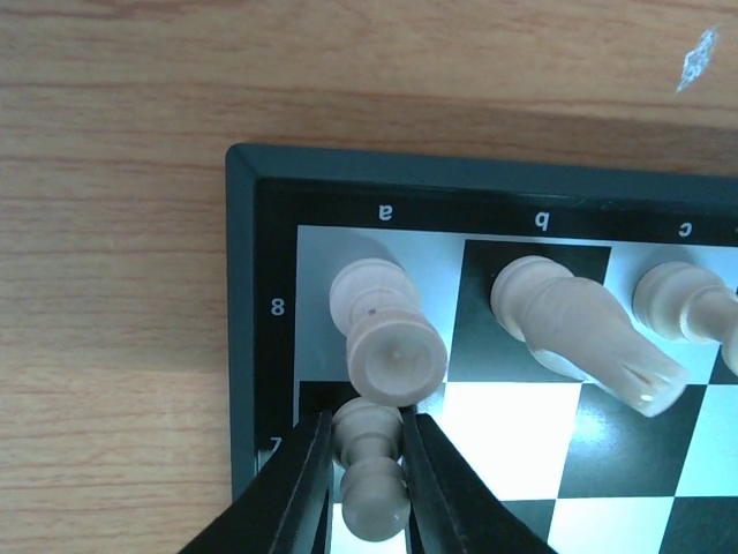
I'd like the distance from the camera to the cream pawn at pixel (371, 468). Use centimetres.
8.2 cm.

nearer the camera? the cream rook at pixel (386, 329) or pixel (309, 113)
The cream rook at pixel (386, 329).

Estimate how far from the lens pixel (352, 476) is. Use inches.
3.2 in.

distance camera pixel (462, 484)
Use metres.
0.063 m.

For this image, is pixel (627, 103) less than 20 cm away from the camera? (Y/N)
Y.

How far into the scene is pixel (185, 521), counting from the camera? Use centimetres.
12.0 cm.

